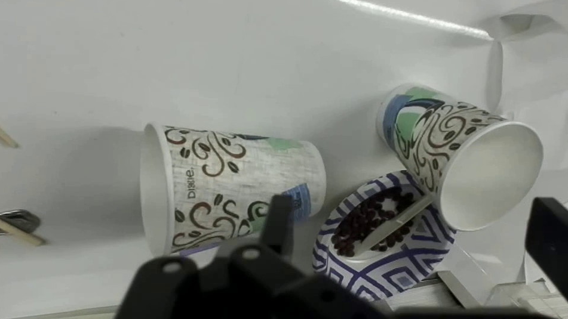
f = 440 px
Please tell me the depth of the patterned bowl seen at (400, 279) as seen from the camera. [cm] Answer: 44.1
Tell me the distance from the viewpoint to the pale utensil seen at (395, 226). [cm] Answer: 41.0
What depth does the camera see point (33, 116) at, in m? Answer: 0.291
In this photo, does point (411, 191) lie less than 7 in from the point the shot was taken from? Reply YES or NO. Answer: NO
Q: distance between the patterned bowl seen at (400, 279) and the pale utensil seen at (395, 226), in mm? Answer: 68
